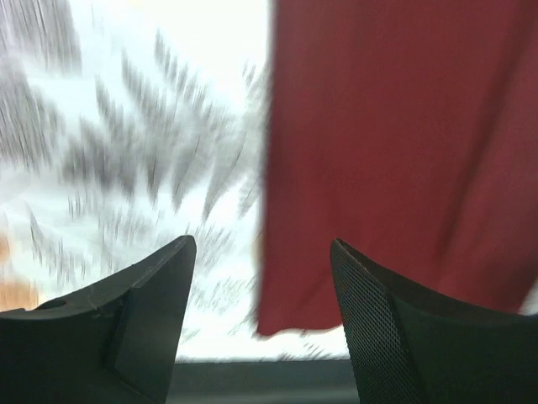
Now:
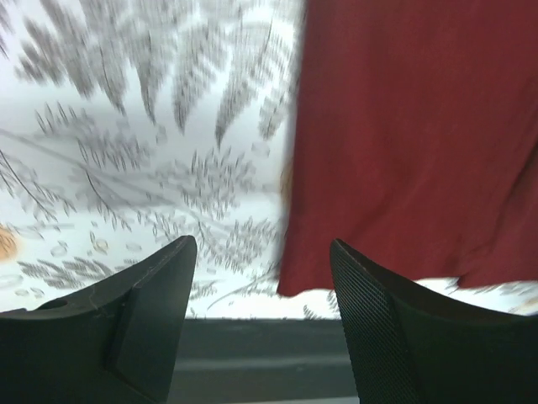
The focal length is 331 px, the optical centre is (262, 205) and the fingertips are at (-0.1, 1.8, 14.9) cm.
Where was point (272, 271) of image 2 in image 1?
[252, 315]
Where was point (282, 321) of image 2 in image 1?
[258, 363]
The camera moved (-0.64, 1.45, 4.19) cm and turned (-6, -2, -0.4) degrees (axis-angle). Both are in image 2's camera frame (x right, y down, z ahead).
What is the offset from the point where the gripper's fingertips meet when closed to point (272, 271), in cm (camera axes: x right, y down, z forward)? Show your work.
Match in image 1: (252, 315)
Lens distortion: small, but the point shifts too little to triangulate reliably
Depth by eye ~ 20.9 cm
Right of the camera = (x - centre x) * depth / focal length = (272 - 262) * 20.9 / 331 = 0.6 cm
Down from the camera = (y - centre y) * depth / focal length = (271 - 205) * 20.9 / 331 = 4.2 cm
Offset = (right, down, depth) - fingertips = (0.6, 4.2, 20.9) - (-0.1, 1.8, 14.9) = (0.7, 2.4, 6.0) cm
If I closed now, would that point be between the fingertips? no
